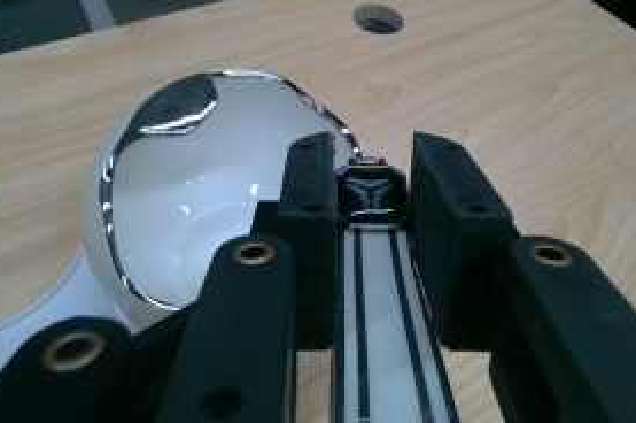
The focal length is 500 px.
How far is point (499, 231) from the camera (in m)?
0.076
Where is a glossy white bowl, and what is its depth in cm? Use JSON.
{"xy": [196, 185], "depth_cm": 27.4}
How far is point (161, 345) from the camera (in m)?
0.066
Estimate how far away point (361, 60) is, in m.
0.439
